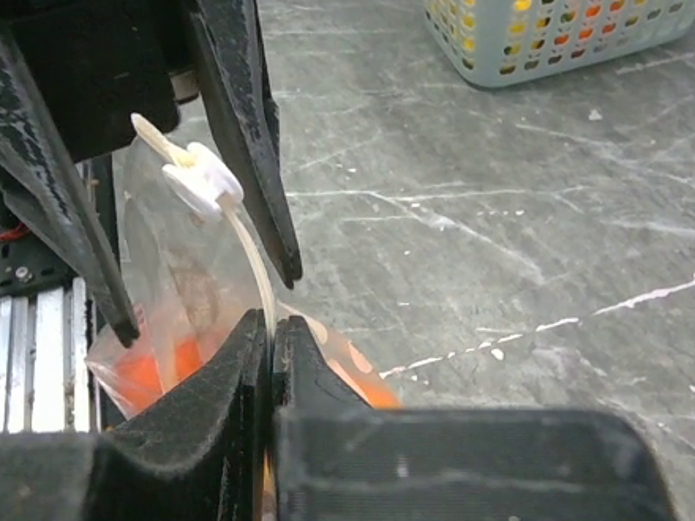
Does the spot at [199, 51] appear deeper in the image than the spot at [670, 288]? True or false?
False

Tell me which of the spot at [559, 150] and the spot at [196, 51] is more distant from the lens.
The spot at [559, 150]

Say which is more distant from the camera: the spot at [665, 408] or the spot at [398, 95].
The spot at [398, 95]

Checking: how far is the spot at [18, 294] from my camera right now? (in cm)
48.3 cm

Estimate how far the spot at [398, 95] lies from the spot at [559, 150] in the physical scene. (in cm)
15.7 cm

